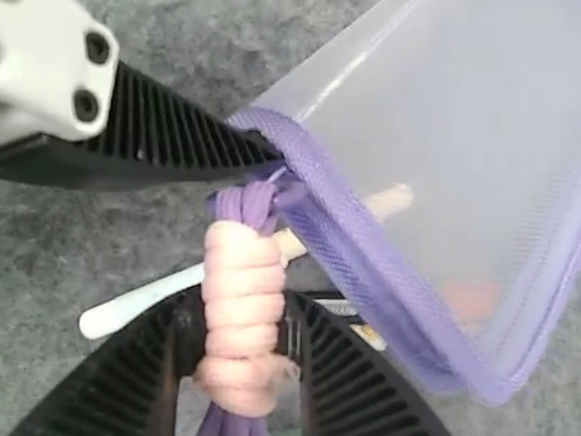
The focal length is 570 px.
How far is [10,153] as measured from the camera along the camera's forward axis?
93mm

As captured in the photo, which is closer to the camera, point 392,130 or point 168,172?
point 168,172

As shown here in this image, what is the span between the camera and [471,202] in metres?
0.25

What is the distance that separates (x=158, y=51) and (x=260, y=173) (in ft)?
0.35

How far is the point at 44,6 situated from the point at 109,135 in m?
0.03

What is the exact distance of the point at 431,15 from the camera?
258mm

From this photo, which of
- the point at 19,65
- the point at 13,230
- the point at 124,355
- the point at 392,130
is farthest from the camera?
the point at 392,130

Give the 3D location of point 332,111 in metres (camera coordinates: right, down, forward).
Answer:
(0.018, -0.045, 0.238)

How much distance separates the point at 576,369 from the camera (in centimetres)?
28.5

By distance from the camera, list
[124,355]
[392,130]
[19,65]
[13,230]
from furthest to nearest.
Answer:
1. [392,130]
2. [13,230]
3. [124,355]
4. [19,65]

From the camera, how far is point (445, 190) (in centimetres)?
25.0

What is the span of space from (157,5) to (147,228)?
9.1 cm

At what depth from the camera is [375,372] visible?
4.05 inches

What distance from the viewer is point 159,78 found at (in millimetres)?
231

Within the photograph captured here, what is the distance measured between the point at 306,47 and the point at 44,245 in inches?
5.36

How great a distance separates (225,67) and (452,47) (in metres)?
0.10

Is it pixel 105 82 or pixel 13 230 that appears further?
pixel 13 230

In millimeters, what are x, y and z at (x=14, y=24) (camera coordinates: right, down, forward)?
(-39, -27, 79)

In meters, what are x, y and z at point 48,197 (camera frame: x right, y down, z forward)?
(-0.092, -0.008, 0.216)

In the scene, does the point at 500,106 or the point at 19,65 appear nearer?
the point at 19,65

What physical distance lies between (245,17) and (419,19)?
0.08 m

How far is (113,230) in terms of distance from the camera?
0.22 m

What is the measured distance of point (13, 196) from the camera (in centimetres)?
21.2
